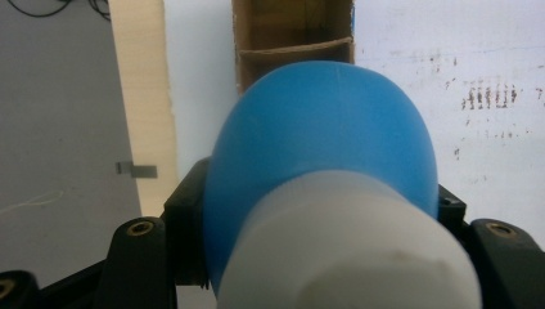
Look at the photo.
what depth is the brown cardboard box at 15.1 inches
